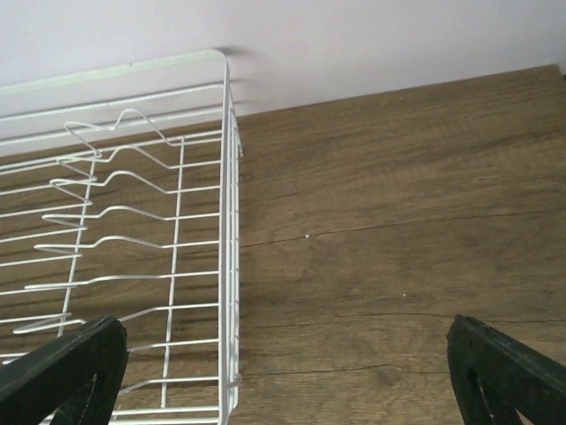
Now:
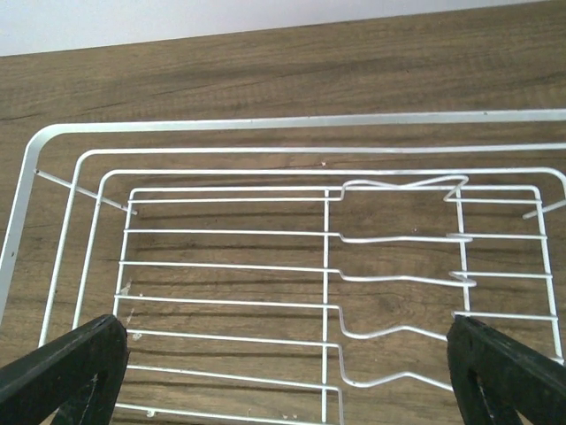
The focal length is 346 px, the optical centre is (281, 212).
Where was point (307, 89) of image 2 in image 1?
[286, 167]
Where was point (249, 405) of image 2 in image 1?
out of view
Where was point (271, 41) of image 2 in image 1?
[249, 125]
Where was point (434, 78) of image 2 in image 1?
[403, 147]
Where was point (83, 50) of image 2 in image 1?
[76, 146]
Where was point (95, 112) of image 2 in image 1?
hidden
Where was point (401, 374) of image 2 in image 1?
out of view
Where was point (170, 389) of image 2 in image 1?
out of view
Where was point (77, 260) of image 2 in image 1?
hidden
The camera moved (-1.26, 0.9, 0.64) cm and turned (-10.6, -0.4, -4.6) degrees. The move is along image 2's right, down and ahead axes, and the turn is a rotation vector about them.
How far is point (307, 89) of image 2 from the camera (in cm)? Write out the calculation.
Match in image 1: (286, 167)
Lens distortion: small
Corrected for the turn = (286, 167) rotated by (10.6, 0.4, 4.6) degrees = (295, 100)
Shift in x = 295 - 307 = -12 px
Pixels from centre = 295 - 281 = 14 px
Depth = (focal length * move right - pixels from centre * move ahead) / shift = (346 * (-1.26) - 14 * 0.64) / (-12) = (-435.96 - 8.96) / (-12) = -444.92 / (-12) = 37.1 cm
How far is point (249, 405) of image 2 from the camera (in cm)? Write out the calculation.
Match in image 1: out of view, so can't triangulate
Depth by eye ~ 29.0 cm
